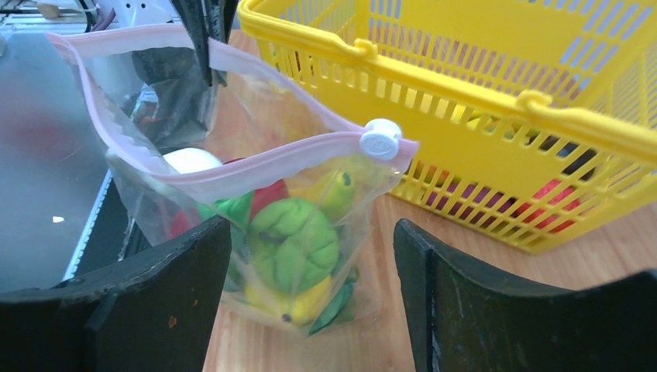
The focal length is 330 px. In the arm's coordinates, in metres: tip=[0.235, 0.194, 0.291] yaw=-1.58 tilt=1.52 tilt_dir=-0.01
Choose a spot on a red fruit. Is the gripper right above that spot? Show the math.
Red fruit: pixel (544, 224)
Going straight down, the gripper lands at: (309, 347)
Gap right in the picture ≈ 0.263 m
Gap up in the picture ≈ 0.114 m
Picture right, in the arm's axes = (cos(yaw), sin(yaw)) = (cos(-1.58), sin(-1.58)) = (-0.009, -1.000)
Picture up, in the arm's axes = (-sin(yaw), cos(yaw)) = (1.000, -0.009)
Move = gap right * picture right + gap up * picture up = 0.263 * (-0.009, -1.000) + 0.114 * (1.000, -0.009) = (0.112, -0.264) m
Goal = tip + move = (0.235, 0.194) + (0.112, -0.264) = (0.347, -0.070) m
Distance to move = sqrt(0.112^2 + (-0.264)^2) = 0.287 m
Lined up (within 0.02 m)? 0.287 >= 0.02, so no
